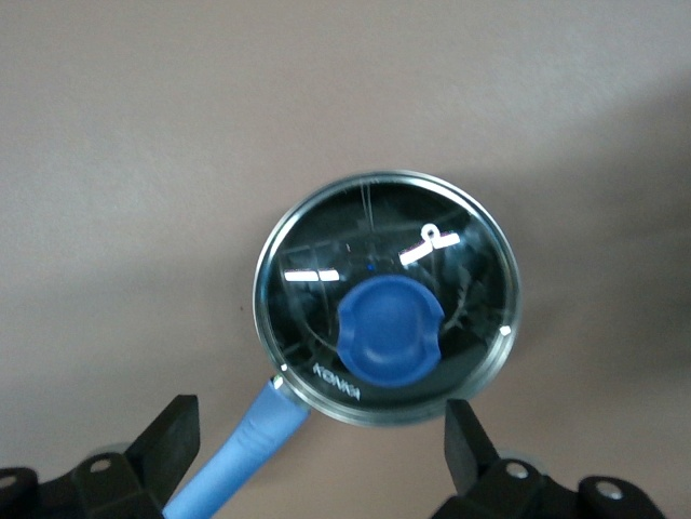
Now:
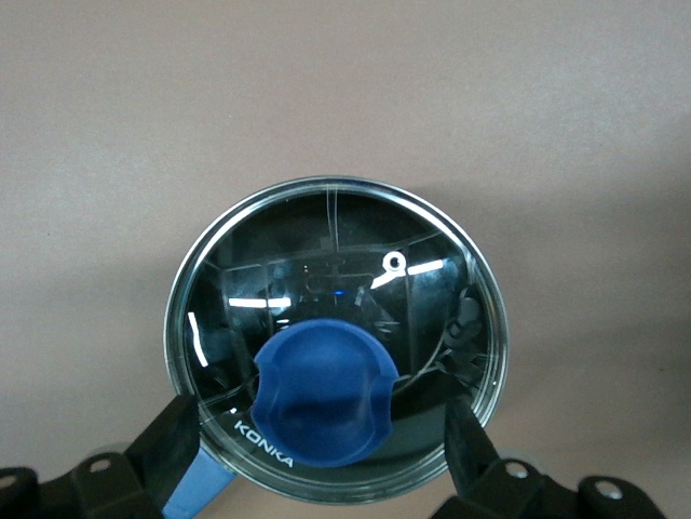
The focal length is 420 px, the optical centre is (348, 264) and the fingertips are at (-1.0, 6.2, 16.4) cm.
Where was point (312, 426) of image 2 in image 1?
[381, 356]
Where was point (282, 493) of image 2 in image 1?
[350, 419]
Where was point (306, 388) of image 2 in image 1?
[376, 327]
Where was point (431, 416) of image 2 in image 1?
[455, 363]
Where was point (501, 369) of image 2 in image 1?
[515, 317]
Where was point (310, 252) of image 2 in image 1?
[350, 233]
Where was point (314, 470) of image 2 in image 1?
[376, 401]
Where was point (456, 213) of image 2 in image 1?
[470, 192]
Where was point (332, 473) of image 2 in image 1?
[388, 403]
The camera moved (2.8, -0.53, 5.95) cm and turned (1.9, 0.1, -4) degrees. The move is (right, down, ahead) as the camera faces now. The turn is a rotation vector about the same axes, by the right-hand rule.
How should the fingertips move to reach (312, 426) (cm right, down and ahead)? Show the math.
Match in image 1: (381, 356)
Lens distortion: small
With the camera's turn undone = (381, 356) rotated by (-1.9, -0.1, 4) degrees = (373, 373)
Parallax in x = 373 - 312 = 61 px
Pixels from centre = 373 - 348 = 25 px
Depth = (focal length * move right - pixels from centre * move ahead) / parallax = (420 * 2.8 - 25 * 5.95) / 61 = (1176 - 148.75) / 61 = 1027.25 / 61 = 16.8 cm
Right of the camera = (x - centre x) * depth / focal length = (312 - 348) * 16.8 / 420 = -1.4 cm
Down from the camera = (y - centre y) * depth / focal length = (426 - 264) * 16.8 / 420 = 6.5 cm
From the fingertips = (right, down, depth) - fingertips = (-1.4, 6.5, 16.8) - (-1.0, 6.2, 16.4) = (-0.4, 0.3, 0.4) cm
Between the fingers? yes
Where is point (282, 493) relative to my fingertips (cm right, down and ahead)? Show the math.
Match in image 1: (350, 419)
Lens distortion: small
With the camera's turn undone = (350, 419) rotated by (-1.9, -0.1, 4) degrees = (338, 435)
Parallax in y = 435 - 493 = -58 px
Pixels from centre = 435 - 264 = 171 px
Depth = (focal length * move down - pixels from centre * move ahead) / parallax = (420 * (-0.53) - 171 * 5.95) / (-58) = (-222.6 - 1017.45) / (-58) = -1240.05 / (-58) = 21.4 cm
Right of the camera = (x - centre x) * depth / focal length = (282 - 348) * 21.4 / 420 = -3.4 cm
Down from the camera = (y - centre y) * depth / focal length = (493 - 264) * 21.4 / 420 = 11.7 cm
From the fingertips = (right, down, depth) - fingertips = (-3.4, 11.7, 21.4) - (-1.0, 6.2, 16.4) = (-2.4, 5.5, 5.0) cm
Between the fingers? no
